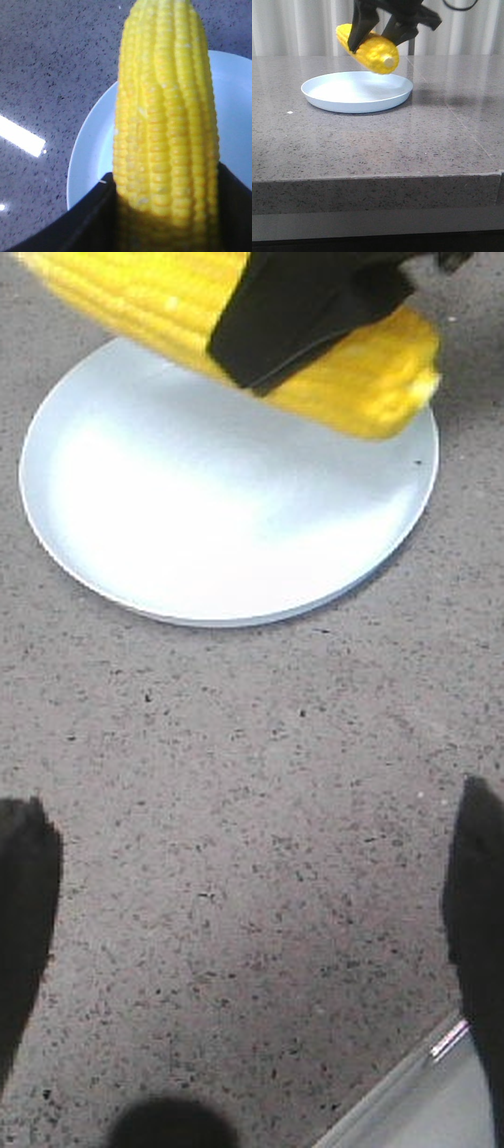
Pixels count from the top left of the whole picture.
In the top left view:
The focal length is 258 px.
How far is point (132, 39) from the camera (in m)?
0.109
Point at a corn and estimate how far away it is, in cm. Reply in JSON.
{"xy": [165, 121], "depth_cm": 9.2}
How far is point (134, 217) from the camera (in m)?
0.089
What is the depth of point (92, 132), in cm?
21.7
